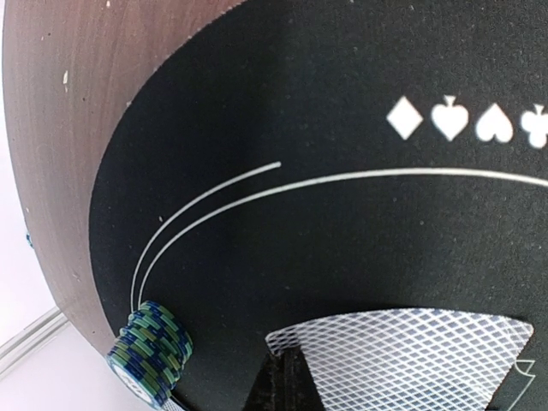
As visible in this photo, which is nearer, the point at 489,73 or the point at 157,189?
the point at 489,73

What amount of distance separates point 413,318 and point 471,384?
4.3 cm

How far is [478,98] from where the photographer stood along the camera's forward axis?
49 mm

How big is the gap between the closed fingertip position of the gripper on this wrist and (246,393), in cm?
7.6

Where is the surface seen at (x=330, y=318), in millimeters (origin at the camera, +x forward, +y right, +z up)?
(91, 16, -35)

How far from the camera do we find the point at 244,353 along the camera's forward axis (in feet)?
0.407

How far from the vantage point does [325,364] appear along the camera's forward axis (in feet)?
0.335

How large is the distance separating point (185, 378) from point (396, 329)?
0.543ft

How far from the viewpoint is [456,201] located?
6.0 centimetres

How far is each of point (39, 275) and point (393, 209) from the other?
0.484 metres

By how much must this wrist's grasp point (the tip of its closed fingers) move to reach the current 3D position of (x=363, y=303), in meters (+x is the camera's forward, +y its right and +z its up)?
(-0.010, 0.024, 0.025)

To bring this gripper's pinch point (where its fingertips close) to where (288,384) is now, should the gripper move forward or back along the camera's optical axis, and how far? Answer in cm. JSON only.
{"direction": "back", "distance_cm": 2.3}

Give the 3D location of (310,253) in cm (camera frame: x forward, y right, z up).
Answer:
(8.4, 0.8, -1.2)

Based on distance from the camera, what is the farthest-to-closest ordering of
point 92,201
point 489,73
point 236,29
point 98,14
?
point 92,201
point 98,14
point 236,29
point 489,73

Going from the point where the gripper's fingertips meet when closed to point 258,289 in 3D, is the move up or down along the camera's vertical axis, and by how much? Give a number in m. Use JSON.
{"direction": "up", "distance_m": 0.025}

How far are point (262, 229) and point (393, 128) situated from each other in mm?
49

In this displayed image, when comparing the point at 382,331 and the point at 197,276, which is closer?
the point at 382,331

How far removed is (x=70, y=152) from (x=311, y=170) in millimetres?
146

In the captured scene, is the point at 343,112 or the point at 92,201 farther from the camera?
the point at 92,201

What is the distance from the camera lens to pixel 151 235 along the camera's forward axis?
11.8cm

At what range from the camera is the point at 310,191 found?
76 millimetres

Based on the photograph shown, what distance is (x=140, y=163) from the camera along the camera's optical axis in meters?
0.103

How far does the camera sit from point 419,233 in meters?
0.067

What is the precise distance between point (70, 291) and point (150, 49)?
28.8 cm

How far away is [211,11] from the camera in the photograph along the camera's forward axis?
2.70 inches

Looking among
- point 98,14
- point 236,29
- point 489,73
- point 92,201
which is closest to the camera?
point 489,73

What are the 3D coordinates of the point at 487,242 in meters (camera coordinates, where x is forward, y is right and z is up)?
(0.059, 0.051, -0.007)
